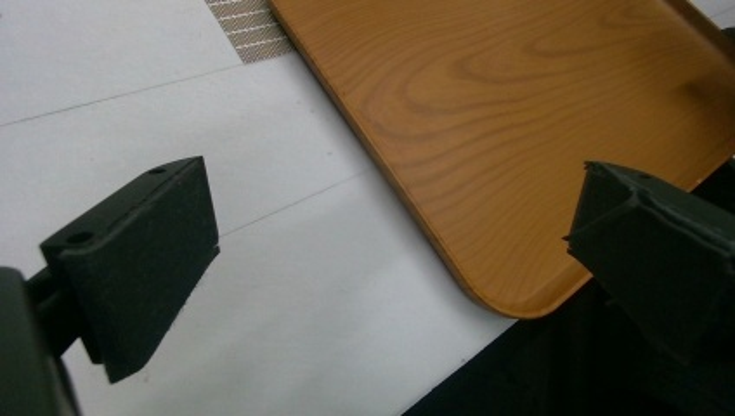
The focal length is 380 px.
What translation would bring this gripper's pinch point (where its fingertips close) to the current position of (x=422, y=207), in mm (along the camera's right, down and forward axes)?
(24, 4, 93)

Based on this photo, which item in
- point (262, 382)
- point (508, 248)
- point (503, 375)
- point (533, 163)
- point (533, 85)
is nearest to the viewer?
point (262, 382)

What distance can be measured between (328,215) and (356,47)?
0.118 metres

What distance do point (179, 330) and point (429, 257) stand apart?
118 millimetres

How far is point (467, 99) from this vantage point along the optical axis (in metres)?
0.243

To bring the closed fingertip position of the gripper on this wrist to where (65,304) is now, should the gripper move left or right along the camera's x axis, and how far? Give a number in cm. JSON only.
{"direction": "left", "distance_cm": 5.2}

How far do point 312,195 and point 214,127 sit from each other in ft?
0.205

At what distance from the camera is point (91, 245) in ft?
0.188

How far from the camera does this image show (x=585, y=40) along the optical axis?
304 mm

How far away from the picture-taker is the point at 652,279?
68 mm

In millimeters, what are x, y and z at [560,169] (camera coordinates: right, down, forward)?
(122, -25, 237)

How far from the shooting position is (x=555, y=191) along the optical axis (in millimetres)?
229

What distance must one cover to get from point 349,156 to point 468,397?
0.132 metres

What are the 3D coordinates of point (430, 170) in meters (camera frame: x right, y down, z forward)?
(0.036, -0.021, 0.213)

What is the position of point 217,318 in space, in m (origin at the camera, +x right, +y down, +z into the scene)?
(-0.063, 0.046, 0.156)

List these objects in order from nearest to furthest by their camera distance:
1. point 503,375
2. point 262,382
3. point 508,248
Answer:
1. point 262,382
2. point 503,375
3. point 508,248

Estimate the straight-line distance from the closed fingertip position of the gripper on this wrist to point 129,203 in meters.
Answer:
0.062

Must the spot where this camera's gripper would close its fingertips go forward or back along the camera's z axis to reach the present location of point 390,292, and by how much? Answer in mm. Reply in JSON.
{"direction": "forward", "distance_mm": 72}

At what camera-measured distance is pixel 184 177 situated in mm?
79

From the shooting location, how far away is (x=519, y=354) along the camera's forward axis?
0.181m

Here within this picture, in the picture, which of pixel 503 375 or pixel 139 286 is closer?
pixel 139 286

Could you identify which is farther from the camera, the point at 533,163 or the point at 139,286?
the point at 533,163

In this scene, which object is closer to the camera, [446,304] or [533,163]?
[446,304]

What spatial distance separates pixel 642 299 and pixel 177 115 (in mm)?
203

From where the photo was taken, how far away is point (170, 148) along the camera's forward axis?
0.601 ft

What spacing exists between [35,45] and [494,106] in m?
0.258

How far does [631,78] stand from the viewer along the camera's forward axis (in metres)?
0.298
